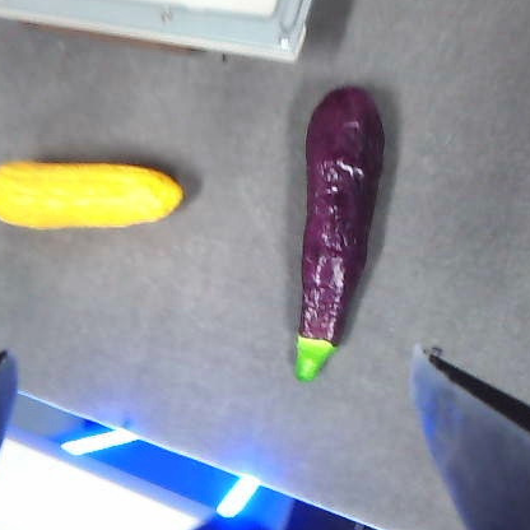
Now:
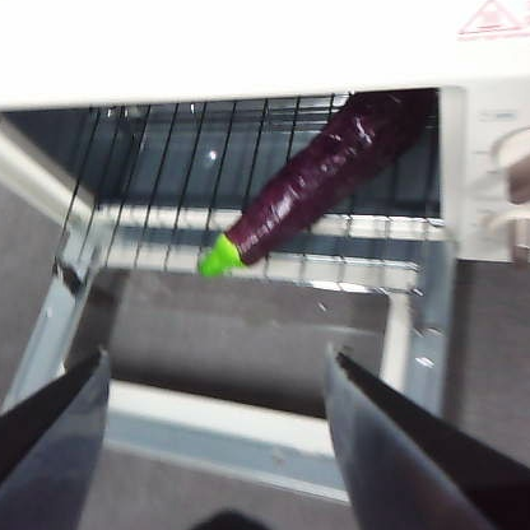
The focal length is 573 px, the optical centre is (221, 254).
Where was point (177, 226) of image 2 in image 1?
out of view
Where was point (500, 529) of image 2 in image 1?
on the gripper
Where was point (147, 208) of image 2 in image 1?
out of view
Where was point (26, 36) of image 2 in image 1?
out of view
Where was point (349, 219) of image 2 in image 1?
out of view
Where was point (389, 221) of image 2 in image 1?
out of view
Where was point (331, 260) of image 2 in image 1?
out of view
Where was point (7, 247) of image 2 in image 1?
out of view
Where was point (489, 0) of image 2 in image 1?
out of view
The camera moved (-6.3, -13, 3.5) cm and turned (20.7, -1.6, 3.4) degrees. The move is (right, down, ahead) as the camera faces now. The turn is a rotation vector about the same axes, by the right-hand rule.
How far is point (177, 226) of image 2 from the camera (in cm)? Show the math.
Same point in image 1: out of view, so can't triangulate
Depth ≈ 42.9 cm
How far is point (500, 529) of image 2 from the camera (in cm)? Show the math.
Same point in image 1: it moves with the camera, so can't triangulate
Depth ≈ 6.8 cm
